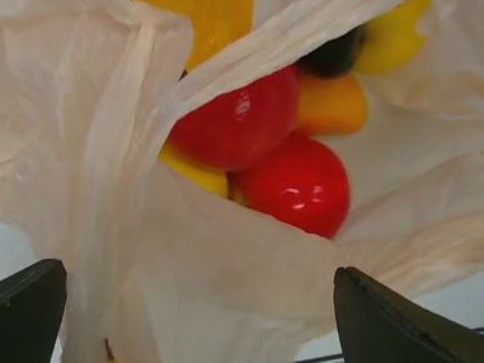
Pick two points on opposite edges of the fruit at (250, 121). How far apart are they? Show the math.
Real size ≈ 6.8 cm
Edges: (189, 157), (298, 94)
Size in pixels = √((298 - 189)² + (157 - 94)²) = 126 px
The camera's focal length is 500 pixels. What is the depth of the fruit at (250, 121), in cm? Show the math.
Distance from the camera = focal length · real size / size in pixels = 500 · 6.8 / 126 = 27.0 cm
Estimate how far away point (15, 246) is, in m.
0.328
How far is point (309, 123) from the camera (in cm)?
31.6
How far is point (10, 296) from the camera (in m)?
0.113
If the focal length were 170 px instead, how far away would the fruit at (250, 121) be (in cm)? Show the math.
Distance from the camera = focal length · real size / size in pixels = 170 · 6.8 / 126 = 9.2 cm
